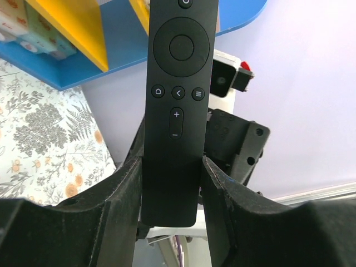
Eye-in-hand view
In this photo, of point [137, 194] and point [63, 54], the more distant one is point [63, 54].
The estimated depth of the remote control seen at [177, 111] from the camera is 5.1 inches.
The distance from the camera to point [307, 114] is 26.4 inches.
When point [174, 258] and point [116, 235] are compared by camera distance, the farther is point [174, 258].
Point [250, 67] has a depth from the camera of 24.8 inches.
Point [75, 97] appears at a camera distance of 23.7 inches.
